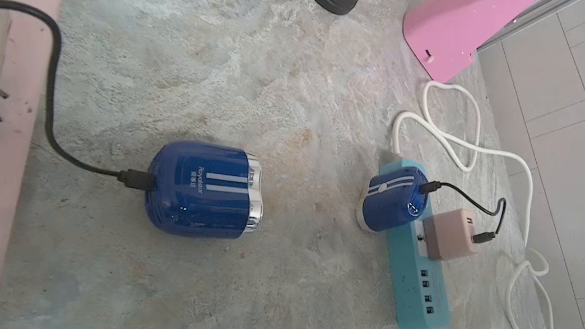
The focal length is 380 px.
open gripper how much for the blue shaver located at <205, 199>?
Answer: 6.1 centimeters.
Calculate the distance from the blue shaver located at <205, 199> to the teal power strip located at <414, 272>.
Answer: 23.0 centimeters.
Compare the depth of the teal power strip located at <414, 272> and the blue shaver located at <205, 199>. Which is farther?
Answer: The teal power strip.
